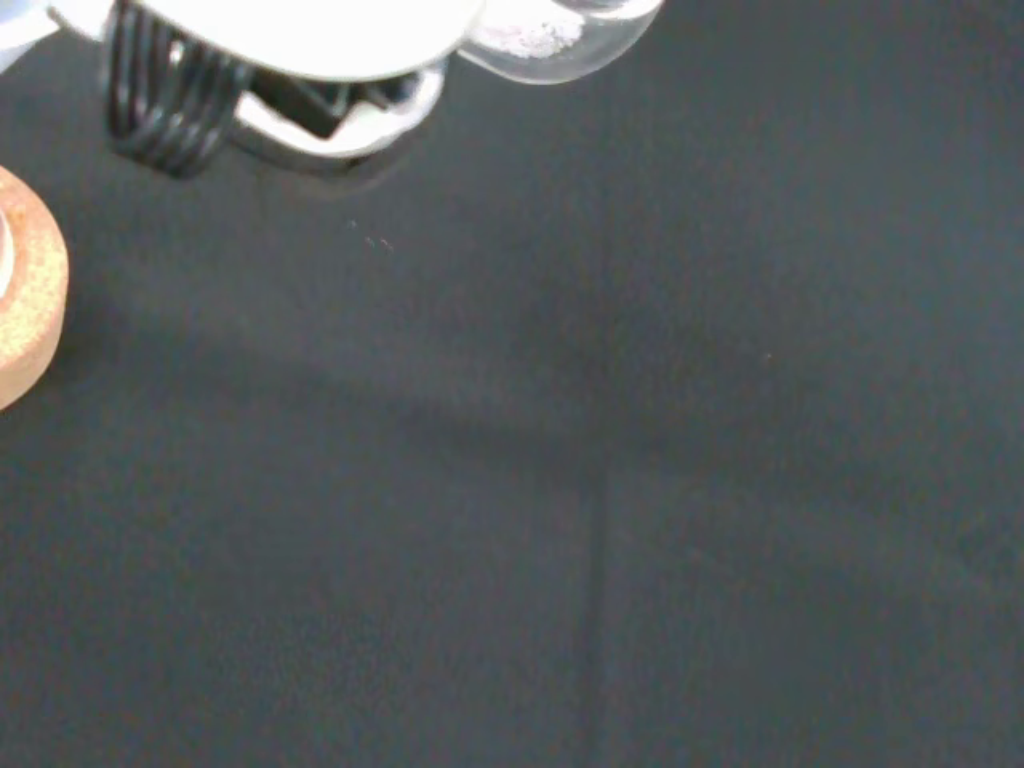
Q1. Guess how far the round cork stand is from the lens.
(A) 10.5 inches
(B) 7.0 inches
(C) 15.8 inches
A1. (A) 10.5 inches

